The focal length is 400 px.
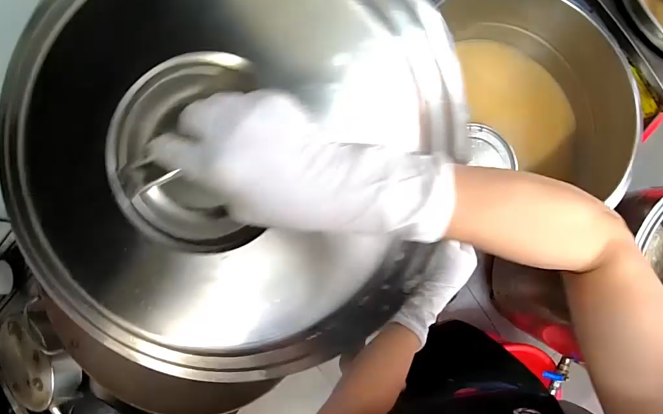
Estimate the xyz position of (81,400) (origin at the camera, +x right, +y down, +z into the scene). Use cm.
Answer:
(-50.9, 38.4, 61.1)

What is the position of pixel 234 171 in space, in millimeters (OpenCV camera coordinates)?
(-55, -20, 219)

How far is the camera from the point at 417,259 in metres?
0.332

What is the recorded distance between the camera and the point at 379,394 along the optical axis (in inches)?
14.32

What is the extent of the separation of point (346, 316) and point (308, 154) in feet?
0.502

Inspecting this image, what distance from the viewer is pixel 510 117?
75.4cm

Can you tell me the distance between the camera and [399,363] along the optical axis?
15.66 inches

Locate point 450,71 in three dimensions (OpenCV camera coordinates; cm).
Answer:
(9.9, -11.6, 31.2)

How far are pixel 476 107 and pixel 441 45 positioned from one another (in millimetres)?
541

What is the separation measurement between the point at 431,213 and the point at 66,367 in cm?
73.1

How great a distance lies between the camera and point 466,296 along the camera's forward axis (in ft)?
4.445

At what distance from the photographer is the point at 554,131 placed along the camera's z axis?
709mm

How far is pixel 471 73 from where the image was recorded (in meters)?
0.799

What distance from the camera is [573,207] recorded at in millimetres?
239

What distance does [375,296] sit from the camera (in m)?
0.325
